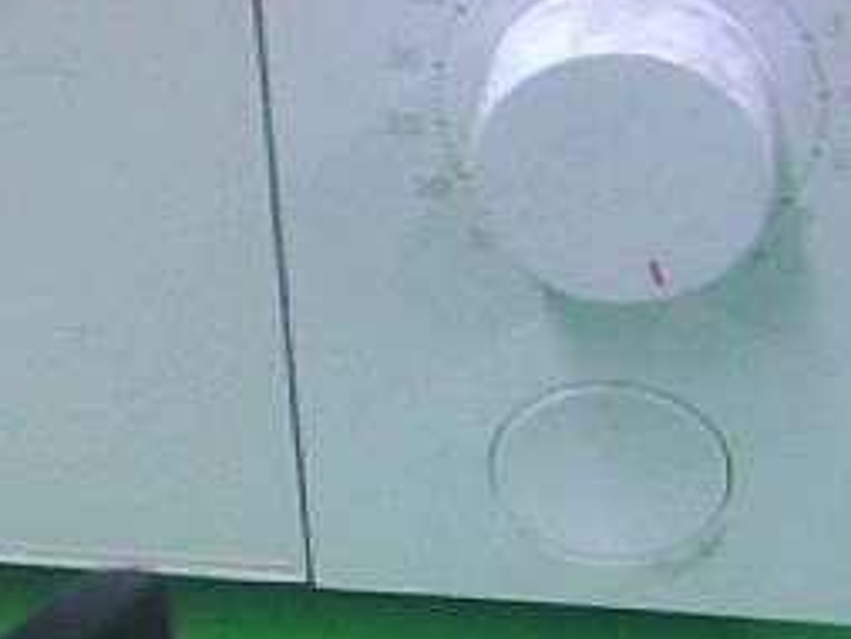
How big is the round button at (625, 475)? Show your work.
Real size ≈ 3.5 cm
Endpoints: (492, 475), (731, 475)
Apparent size = 731 - 492 = 239 px
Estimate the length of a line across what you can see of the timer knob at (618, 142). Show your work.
Real size ≈ 3.5 cm
Endpoints: (472, 142), (778, 142)
Apparent size = 778 - 472 = 306 px
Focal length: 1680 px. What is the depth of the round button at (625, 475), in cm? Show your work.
Distance from the camera = focal length × real size / apparent size = 1680 × 3.5 / 239 = 24.6 cm
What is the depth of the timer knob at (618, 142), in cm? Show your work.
Distance from the camera = focal length × real size / apparent size = 1680 × 3.5 / 306 = 19.2 cm
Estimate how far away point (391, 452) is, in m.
0.243
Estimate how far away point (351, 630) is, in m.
0.275
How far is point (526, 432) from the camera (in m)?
0.239
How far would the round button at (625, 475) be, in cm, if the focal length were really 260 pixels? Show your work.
Distance from the camera = focal length × real size / apparent size = 260 × 3.5 / 239 = 3.8 cm
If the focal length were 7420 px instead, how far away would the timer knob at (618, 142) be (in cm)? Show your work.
Distance from the camera = focal length × real size / apparent size = 7420 × 3.5 / 306 = 84.9 cm
